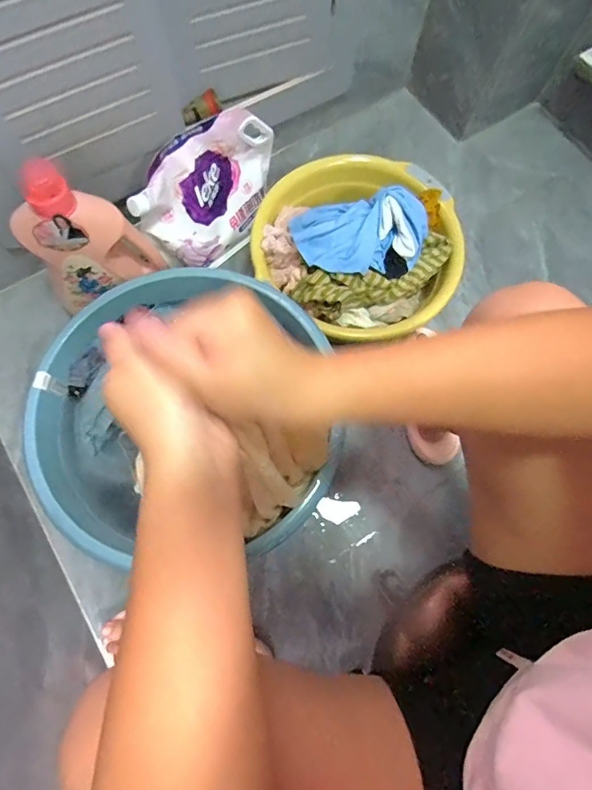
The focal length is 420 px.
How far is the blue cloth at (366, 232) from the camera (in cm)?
69.8
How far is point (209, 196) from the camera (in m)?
0.73
